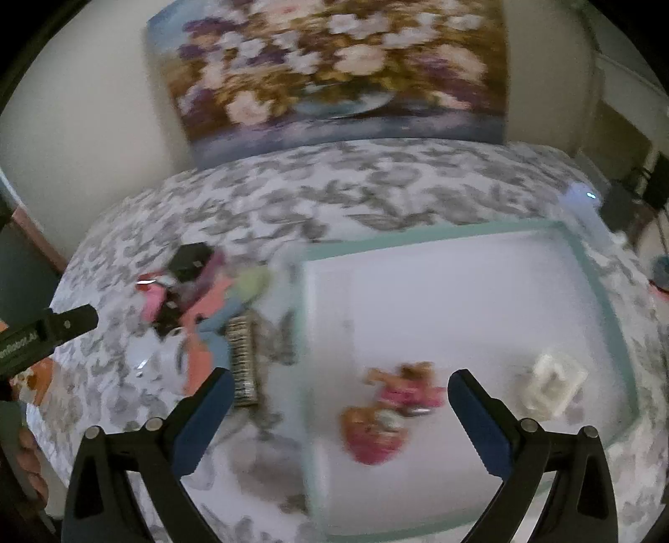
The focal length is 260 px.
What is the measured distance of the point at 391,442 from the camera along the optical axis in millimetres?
134

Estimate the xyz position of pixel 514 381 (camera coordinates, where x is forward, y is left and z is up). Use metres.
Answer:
(0.160, -0.139, -0.069)

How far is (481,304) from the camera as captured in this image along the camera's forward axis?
19.7cm

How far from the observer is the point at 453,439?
0.151 meters

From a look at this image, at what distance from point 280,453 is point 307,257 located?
0.166 metres

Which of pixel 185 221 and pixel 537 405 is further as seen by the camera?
pixel 185 221

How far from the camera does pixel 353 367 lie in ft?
0.630

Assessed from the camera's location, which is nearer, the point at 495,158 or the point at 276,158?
the point at 495,158

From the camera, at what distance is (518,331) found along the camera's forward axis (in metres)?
0.179

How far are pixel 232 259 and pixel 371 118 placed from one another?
30.5 centimetres

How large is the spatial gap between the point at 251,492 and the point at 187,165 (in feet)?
2.106

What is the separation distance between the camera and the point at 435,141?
344 mm

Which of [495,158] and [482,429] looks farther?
[495,158]

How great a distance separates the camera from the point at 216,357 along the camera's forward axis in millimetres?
185

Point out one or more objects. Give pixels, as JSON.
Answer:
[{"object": "flower painting", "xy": [334, 70]}]

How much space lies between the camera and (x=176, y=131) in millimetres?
407

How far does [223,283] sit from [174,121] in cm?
47.3

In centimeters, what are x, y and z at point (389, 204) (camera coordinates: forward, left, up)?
(27.8, -5.8, 10.2)
